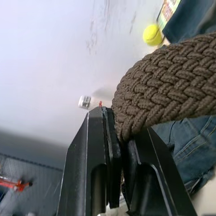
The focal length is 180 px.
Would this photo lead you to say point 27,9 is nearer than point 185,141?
No

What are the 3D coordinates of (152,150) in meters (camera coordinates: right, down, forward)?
(0.016, 0.015, 0.064)

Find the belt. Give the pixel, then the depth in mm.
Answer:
(184, 89), 63 mm

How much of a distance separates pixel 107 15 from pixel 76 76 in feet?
0.899

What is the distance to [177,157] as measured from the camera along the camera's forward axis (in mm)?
323

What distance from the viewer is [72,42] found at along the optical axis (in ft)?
2.140

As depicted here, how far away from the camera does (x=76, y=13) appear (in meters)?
0.580

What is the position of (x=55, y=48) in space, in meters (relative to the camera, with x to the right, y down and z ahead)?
(-0.203, -0.231, 0.673)

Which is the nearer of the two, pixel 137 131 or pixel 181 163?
pixel 137 131

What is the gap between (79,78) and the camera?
2.486ft

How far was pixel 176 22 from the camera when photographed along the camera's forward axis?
0.413m

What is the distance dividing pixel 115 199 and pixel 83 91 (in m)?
0.749

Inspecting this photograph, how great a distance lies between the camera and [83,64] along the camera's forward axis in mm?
713

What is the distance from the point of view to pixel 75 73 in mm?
741

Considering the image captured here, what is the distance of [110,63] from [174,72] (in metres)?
0.656

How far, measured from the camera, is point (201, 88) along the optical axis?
6.2 cm

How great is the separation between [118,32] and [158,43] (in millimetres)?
146
